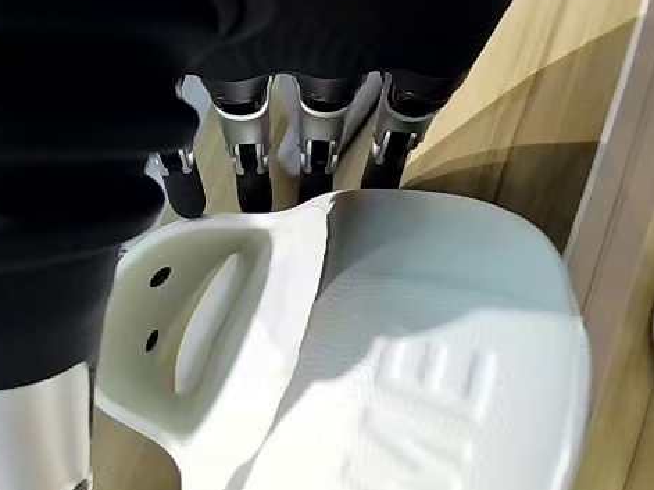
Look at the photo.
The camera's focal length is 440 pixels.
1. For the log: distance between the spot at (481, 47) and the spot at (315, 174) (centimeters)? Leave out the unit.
7.0
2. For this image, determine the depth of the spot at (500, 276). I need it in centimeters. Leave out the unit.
9.9
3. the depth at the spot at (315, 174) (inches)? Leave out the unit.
5.8
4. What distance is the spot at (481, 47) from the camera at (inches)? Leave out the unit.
3.3
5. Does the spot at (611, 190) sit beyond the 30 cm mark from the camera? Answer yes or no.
no
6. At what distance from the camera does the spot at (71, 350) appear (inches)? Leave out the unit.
2.3
